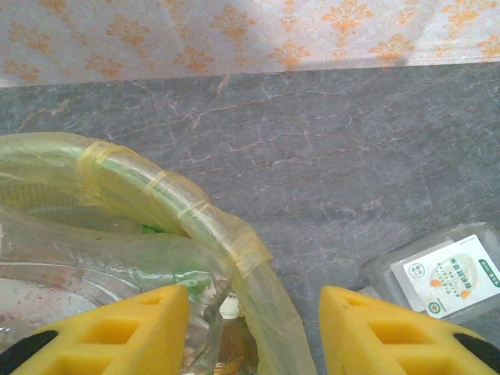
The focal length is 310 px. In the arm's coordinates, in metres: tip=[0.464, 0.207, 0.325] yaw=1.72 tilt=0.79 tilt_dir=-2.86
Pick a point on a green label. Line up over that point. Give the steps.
Green label: pixel (488, 269)
Where the gripper would land: (285, 291)
Offset right in the image ≈ 0.214 m
Offset up in the image ≈ 0.021 m
Image right, in the arm's axes = (cos(yaw), sin(yaw)) = (cos(1.72), sin(1.72)) = (-0.149, 0.989)
Image up, in the arm's axes = (-sin(yaw), cos(yaw)) = (-0.989, -0.149)
Move = offset right × image right + offset up × image up = 0.214 × (-0.149, 0.989) + 0.021 × (-0.989, -0.149) = (-0.053, 0.209) m
New position = tip + move = (0.464, 0.207) + (-0.053, 0.209) = (0.411, 0.416) m
Length of the move = √((-0.053)² + 0.209²) = 0.216 m
Lined up already (within 0.02 m)? 0.216 ≥ 0.02, so no
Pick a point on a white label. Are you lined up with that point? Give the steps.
White label: pixel (443, 280)
Where the gripper would land: (285, 291)
Offset right in the image ≈ 0.166 m
Offset up in the image ≈ 0.010 m
Image right, in the arm's axes = (cos(yaw), sin(yaw)) = (cos(1.72), sin(1.72)) = (-0.149, 0.989)
Image up, in the arm's axes = (-sin(yaw), cos(yaw)) = (-0.989, -0.149)
Move = offset right × image right + offset up × image up = 0.166 × (-0.149, 0.989) + 0.010 × (-0.989, -0.149) = (-0.035, 0.163) m
New position = tip + move = (0.464, 0.207) + (-0.035, 0.163) = (0.429, 0.370) m
Length of the move = √((-0.035)² + 0.163²) = 0.167 m
Lined up (within 0.02 m)? 0.167 ≥ 0.02, so no
